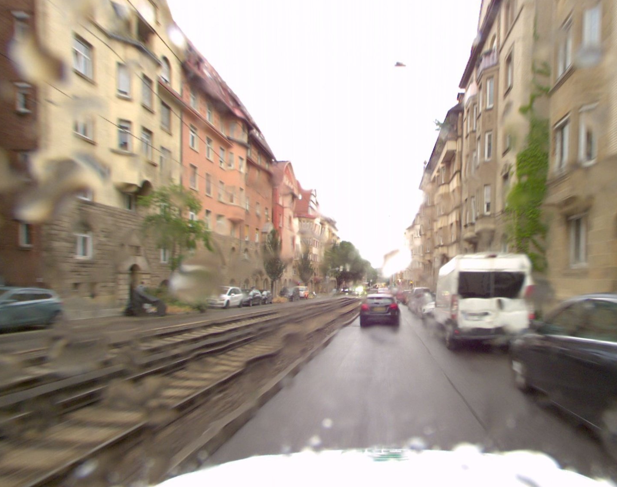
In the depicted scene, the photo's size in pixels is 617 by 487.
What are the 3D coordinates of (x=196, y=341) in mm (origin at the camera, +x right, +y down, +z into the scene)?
(-3201, 2899, 12663)

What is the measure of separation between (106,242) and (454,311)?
22.7 m

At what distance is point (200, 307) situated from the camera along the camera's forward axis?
27396 mm

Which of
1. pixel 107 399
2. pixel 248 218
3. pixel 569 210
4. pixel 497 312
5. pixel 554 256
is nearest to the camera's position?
pixel 107 399

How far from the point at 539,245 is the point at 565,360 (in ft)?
59.2

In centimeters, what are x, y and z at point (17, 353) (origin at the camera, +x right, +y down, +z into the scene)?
(-608, 239, 971)

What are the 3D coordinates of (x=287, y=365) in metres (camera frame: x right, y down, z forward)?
(-0.37, 2.39, 8.16)

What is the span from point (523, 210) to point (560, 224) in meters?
5.37

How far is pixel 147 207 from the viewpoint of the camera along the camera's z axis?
25987 mm

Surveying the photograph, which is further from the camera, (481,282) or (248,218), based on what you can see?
(248,218)

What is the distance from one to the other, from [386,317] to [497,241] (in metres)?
11.1

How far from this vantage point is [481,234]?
25.0 meters

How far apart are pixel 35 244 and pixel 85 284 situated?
3.20 m

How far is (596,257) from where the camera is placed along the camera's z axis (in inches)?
471

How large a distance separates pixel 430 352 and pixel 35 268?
20651mm

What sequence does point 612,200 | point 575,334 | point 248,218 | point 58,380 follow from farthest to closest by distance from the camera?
1. point 248,218
2. point 612,200
3. point 58,380
4. point 575,334

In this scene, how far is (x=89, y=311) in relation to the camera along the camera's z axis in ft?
81.3

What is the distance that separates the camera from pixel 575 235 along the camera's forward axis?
14.2m

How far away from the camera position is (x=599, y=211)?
474 inches

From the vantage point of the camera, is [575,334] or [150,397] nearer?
[575,334]

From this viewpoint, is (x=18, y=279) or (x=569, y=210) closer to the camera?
(x=569, y=210)

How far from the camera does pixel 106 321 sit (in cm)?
1988

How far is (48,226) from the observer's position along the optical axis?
22709mm
